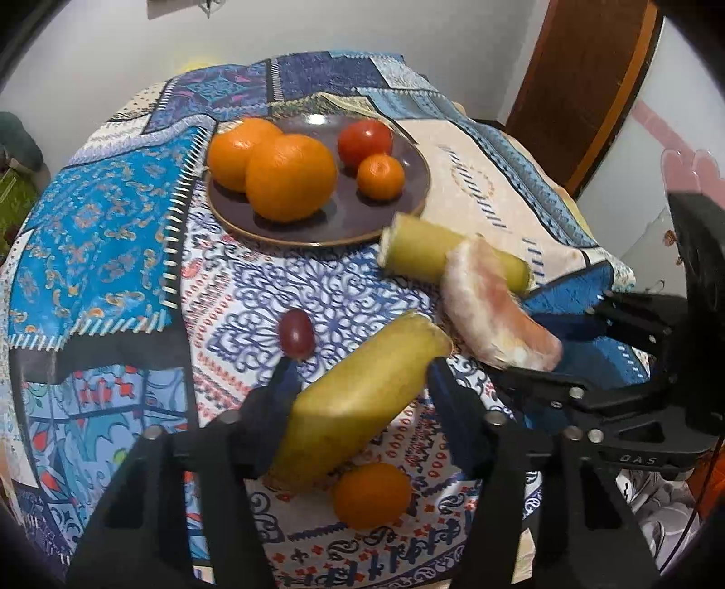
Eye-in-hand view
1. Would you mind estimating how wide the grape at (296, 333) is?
Something like 1.9 cm.
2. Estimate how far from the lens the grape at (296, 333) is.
It's roughly 13.8 cm from the lens.
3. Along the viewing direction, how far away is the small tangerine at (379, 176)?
It's 19.6 cm away.
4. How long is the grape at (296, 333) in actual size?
Best guess, 2.8 cm.
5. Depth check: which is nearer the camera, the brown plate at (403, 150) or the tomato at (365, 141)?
The tomato sits closer.
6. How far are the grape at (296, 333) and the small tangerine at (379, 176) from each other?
It comes to 13.1 cm.
